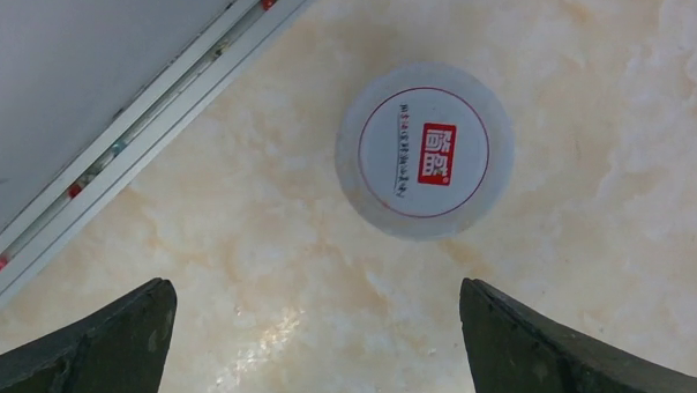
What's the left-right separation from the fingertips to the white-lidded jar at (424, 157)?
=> 3.7 cm right.
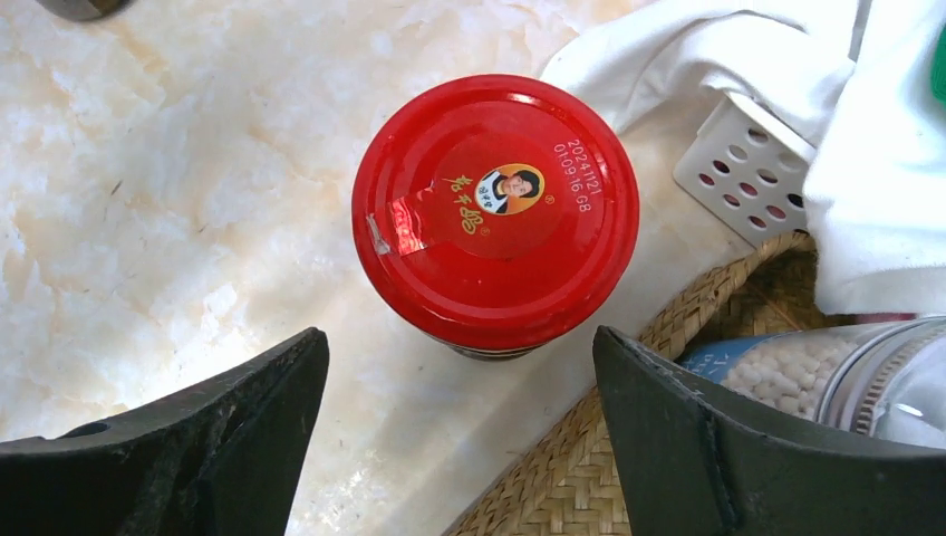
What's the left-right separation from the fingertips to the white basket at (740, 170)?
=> 11.6 cm right.
